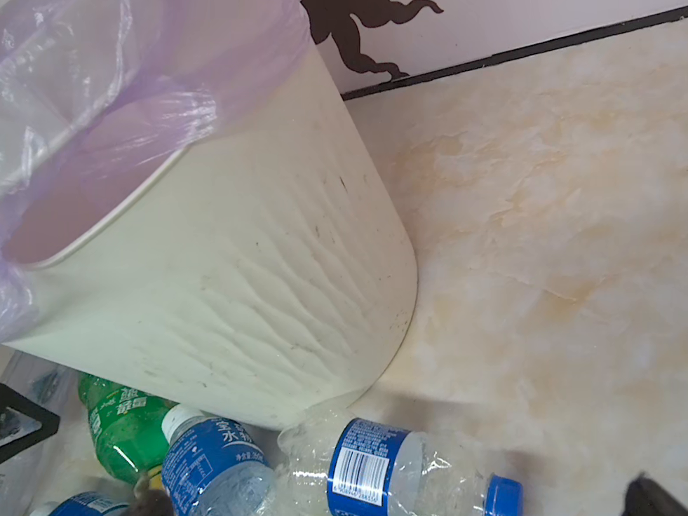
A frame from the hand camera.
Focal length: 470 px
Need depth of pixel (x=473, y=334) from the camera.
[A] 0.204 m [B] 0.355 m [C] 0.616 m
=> [B]
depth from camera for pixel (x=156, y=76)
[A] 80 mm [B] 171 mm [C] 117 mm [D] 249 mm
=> [B]
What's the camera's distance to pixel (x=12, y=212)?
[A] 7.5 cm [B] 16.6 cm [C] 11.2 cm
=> [B]
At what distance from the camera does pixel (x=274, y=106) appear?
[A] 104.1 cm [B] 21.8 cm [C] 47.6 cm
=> [B]
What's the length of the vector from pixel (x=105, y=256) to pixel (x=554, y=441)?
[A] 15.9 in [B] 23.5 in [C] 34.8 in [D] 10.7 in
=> [D]
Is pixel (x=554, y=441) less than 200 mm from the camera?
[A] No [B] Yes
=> [A]
